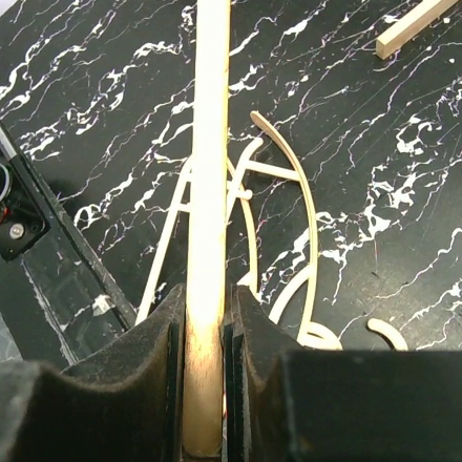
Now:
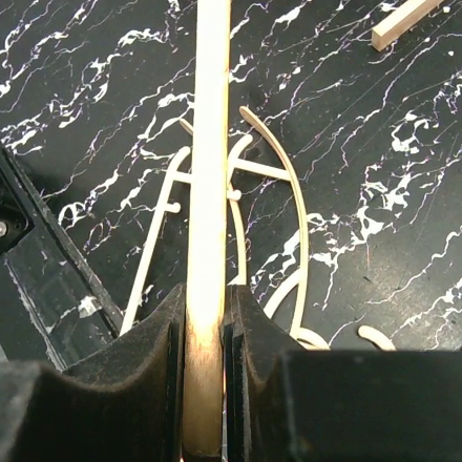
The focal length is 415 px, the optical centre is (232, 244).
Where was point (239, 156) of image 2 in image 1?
[250, 159]
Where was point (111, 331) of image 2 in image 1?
[124, 328]
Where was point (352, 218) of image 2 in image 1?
[359, 217]
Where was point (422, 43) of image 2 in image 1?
[424, 52]
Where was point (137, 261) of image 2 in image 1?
[150, 260]
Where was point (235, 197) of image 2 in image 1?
[247, 197]
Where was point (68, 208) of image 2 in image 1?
[84, 210]
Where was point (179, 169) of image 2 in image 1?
[191, 171]
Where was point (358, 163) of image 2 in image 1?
[365, 164]
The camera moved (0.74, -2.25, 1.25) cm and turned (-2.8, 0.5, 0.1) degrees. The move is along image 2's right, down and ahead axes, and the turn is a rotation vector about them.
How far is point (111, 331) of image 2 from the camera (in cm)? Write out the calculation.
Same point in image 1: (124, 328)
Lens distortion: small
Without the rotation = (124, 328) rotated by (2.8, -0.5, -0.1) degrees = (121, 307)
Disparity in y = 307 − 331 = -24 px
Pixels from centre = 307 − 244 = 63 px
Depth = (focal length × move down − pixels from centre × move ahead) ÷ disparity = (415 × (-2.25) − 63 × 1.25) ÷ (-24) = (-933.75 − 78.75) ÷ (-24) = -1012.5 ÷ (-24) = 42.2 cm
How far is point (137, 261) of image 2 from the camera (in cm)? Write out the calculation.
Same point in image 1: (150, 260)
Lens distortion: small
Without the rotation = (150, 260) rotated by (2.8, -0.5, -0.1) degrees = (146, 240)
Disparity in y = 240 − 261 = -21 px
Pixels from centre = 240 − 244 = -4 px
Depth = (focal length × move down − pixels from centre × move ahead) ÷ disparity = (415 × (-2.25) − (-4) × 1.25) ÷ (-21) = (-933.75 − (-5)) ÷ (-21) = -928.75 ÷ (-21) = 44.2 cm
